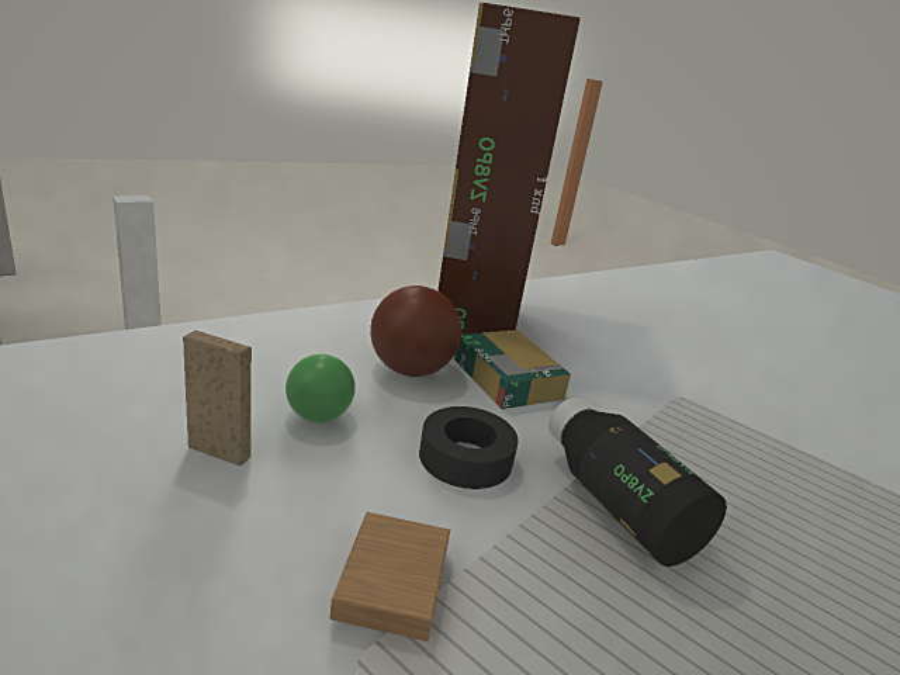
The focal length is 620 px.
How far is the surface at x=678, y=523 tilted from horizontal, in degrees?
89
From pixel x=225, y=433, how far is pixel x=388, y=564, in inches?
4.8
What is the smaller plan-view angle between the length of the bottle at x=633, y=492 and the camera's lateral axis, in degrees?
63
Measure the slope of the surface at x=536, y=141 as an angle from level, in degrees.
90
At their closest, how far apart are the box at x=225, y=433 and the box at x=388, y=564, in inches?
3.3
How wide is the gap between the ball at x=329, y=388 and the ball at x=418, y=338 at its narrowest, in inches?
1.5
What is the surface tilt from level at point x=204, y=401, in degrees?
90
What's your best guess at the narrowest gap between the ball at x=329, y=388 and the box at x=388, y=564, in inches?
3.4
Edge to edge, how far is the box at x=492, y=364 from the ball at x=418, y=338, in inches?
0.4
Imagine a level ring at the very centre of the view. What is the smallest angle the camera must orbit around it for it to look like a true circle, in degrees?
65
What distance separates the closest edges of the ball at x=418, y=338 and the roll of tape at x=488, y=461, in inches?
1.9
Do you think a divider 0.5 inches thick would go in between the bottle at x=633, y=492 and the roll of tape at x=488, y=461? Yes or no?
Yes
